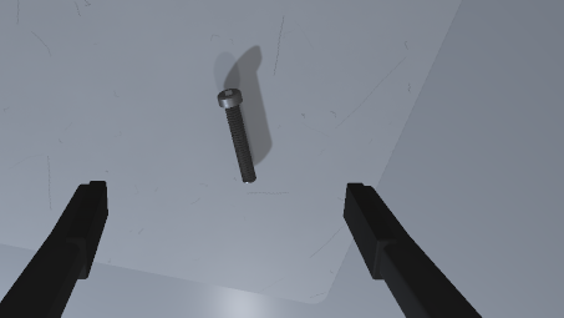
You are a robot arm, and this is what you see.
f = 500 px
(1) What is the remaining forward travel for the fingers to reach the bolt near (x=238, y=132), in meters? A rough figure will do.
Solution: 0.19 m
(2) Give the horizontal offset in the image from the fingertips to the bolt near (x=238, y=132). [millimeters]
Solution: 18 mm to the right
